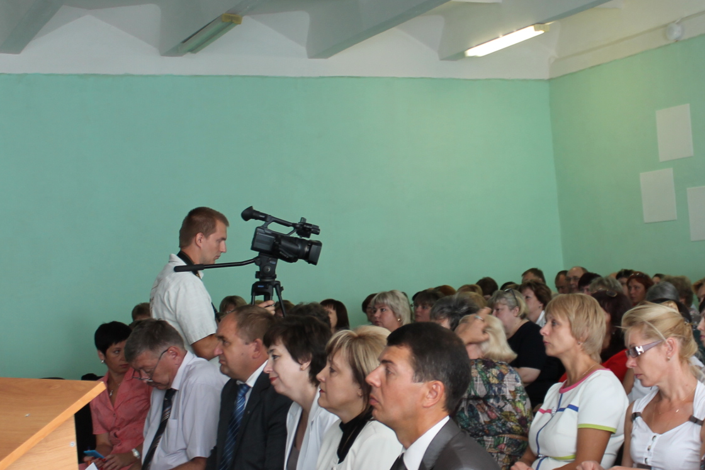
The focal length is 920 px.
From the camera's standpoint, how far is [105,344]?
5.28 meters

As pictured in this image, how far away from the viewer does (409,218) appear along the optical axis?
30.1 feet

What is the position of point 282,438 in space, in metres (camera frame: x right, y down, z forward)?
(-0.25, 0.72, 3.28)

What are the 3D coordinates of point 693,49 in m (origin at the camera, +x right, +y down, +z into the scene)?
(3.11, -1.70, 8.26)

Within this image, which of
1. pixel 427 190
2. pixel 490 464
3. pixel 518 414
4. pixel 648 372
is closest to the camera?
pixel 490 464

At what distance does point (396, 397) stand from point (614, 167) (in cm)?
762

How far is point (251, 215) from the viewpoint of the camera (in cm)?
407

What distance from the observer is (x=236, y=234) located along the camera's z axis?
8.46 m

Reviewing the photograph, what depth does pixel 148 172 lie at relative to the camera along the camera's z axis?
8.16 m

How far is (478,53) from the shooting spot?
9034mm

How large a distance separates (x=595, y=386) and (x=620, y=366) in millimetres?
1145

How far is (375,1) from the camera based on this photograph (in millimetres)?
7792

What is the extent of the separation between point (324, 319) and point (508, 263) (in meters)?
6.45

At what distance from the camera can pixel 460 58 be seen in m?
9.48

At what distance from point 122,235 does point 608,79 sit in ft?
16.2

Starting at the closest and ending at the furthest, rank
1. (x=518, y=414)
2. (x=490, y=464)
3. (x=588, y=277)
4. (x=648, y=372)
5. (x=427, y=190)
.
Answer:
(x=490, y=464) < (x=648, y=372) < (x=518, y=414) < (x=588, y=277) < (x=427, y=190)

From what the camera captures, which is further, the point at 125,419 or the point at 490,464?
the point at 125,419

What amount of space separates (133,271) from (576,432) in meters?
5.45

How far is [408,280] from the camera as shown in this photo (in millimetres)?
9109

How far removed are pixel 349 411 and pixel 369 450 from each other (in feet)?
0.85

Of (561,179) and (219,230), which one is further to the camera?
(561,179)

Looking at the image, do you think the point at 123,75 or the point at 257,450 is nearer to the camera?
the point at 257,450

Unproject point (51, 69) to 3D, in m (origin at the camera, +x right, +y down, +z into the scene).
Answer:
(-2.47, -1.37, 7.90)
